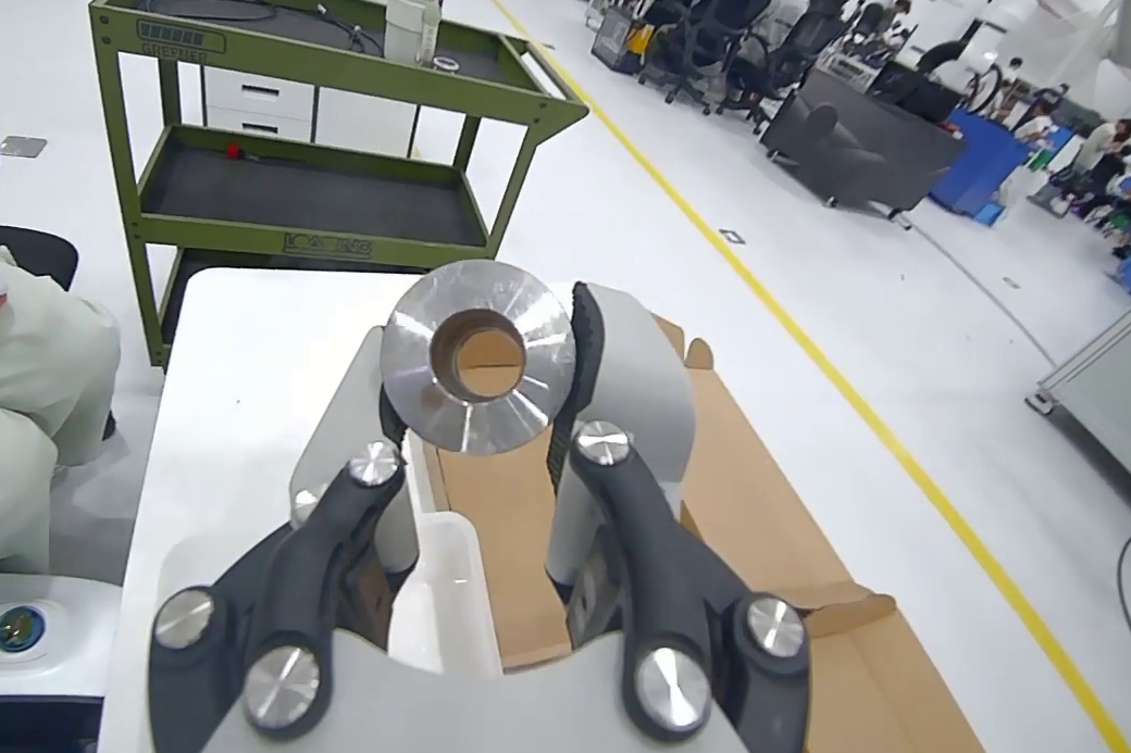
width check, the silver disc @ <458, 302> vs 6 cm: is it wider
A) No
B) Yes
A
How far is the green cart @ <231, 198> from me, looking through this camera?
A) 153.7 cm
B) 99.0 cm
B
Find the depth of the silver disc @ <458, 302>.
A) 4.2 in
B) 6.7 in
A
